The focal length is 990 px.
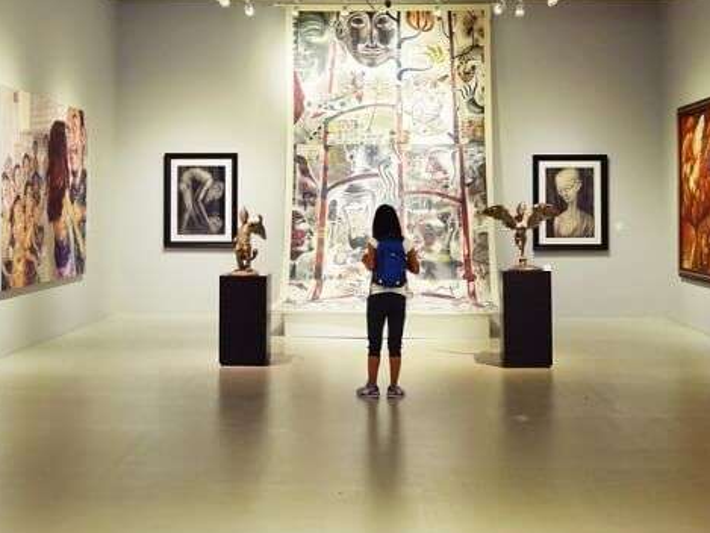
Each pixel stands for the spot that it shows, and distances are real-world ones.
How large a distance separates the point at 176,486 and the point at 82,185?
36.6 feet

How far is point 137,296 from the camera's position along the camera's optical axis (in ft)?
64.8

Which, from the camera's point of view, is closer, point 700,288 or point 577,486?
point 577,486

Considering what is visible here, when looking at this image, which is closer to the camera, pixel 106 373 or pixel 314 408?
pixel 314 408

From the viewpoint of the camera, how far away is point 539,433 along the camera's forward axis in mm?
8912

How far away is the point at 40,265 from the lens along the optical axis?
15.1 meters

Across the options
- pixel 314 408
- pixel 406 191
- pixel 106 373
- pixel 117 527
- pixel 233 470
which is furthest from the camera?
pixel 406 191

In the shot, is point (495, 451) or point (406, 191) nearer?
point (495, 451)

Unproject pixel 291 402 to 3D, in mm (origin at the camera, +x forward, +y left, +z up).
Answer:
(10478, 672, -1432)

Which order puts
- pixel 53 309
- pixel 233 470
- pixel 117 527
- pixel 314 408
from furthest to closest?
1. pixel 53 309
2. pixel 314 408
3. pixel 233 470
4. pixel 117 527

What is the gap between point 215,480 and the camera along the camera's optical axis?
722 cm

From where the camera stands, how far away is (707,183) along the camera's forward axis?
16417 mm

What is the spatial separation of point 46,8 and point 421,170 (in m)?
7.46

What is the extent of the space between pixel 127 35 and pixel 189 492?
14.7 meters

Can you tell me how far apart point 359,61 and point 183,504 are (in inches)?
560

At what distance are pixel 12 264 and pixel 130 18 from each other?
7.61m

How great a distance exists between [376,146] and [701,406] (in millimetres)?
10344

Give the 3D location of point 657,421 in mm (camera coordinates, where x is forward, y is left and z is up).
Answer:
(9450, -2880, -1476)

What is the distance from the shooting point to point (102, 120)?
18.8 metres

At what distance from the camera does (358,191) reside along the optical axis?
19.1m

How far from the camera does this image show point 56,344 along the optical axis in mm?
15155

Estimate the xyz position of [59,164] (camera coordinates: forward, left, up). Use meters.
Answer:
(15.96, 4.75, 1.64)

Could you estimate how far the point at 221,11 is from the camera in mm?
19854
